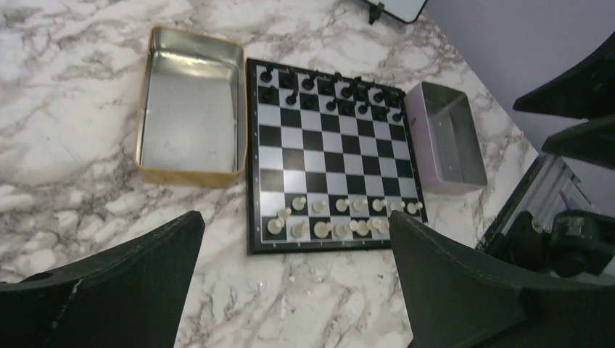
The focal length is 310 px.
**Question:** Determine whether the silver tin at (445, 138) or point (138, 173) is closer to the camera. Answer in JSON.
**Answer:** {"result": "point (138, 173)"}

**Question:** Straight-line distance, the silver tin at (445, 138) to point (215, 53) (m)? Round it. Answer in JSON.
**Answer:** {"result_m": 0.43}

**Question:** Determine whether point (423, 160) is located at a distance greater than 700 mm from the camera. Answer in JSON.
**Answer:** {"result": false}

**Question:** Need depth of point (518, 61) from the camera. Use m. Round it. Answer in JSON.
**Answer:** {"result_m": 0.67}

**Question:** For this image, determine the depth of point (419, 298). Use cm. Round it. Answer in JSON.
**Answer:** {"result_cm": 11}

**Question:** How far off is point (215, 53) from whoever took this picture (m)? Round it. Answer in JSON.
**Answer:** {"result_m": 0.44}

